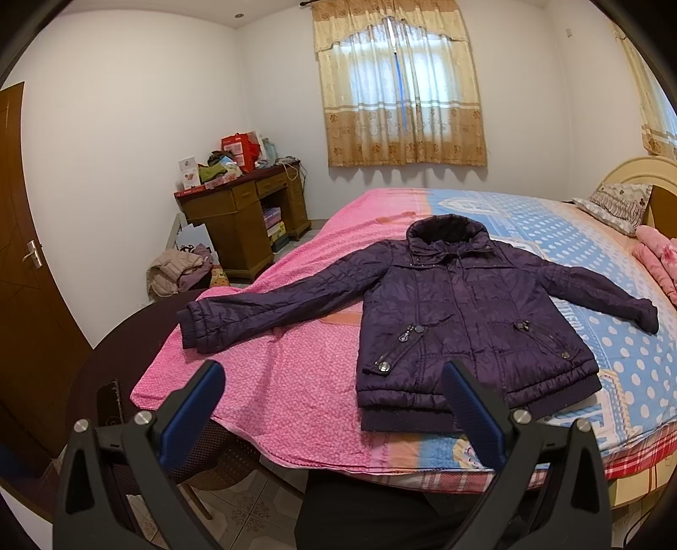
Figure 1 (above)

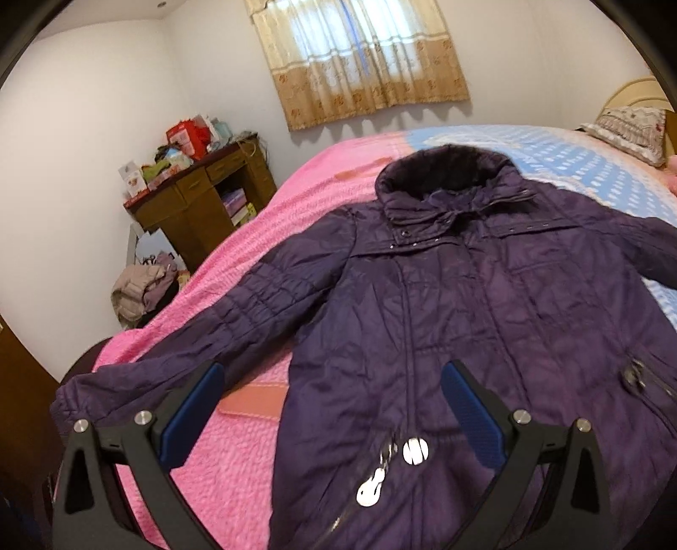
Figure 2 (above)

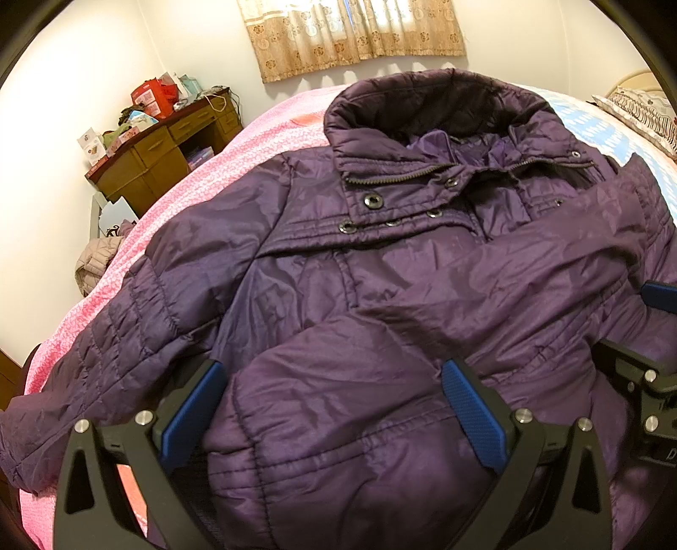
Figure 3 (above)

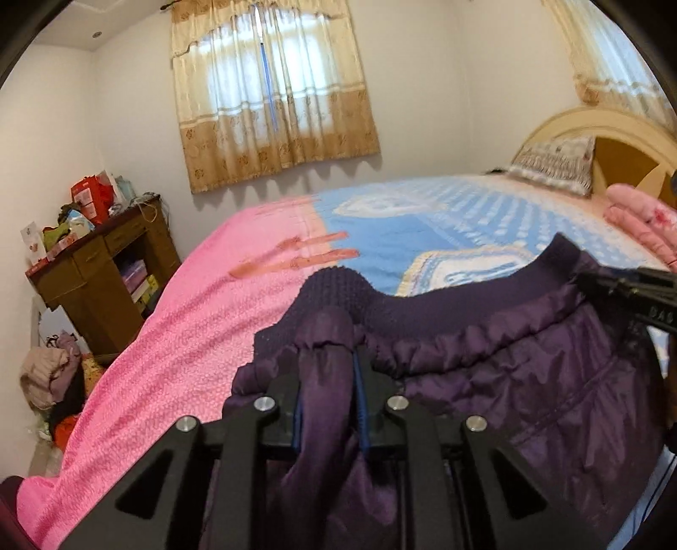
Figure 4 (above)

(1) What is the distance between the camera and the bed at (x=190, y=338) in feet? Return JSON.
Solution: {"result_ft": 1.1}
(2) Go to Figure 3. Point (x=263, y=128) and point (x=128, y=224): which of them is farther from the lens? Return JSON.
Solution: {"result": "point (x=128, y=224)"}
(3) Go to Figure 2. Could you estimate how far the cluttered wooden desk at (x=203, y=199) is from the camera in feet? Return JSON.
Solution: {"result_ft": 4.6}
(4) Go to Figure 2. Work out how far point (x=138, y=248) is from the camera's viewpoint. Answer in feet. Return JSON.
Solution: {"result_ft": 4.6}
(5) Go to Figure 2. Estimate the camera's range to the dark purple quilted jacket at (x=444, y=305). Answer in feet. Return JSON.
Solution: {"result_ft": 0.7}
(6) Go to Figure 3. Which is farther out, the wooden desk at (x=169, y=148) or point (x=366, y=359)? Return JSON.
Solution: {"result": "wooden desk at (x=169, y=148)"}
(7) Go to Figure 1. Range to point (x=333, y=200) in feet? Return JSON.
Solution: {"result_ft": 8.3}
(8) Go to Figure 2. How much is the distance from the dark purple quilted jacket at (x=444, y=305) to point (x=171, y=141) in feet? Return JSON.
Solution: {"result_ft": 7.5}
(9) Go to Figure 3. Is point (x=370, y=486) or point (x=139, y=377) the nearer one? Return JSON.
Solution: {"result": "point (x=370, y=486)"}
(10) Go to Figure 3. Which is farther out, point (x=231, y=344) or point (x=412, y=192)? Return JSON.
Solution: {"result": "point (x=412, y=192)"}
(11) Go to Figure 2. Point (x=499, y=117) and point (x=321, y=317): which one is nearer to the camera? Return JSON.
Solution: {"result": "point (x=321, y=317)"}
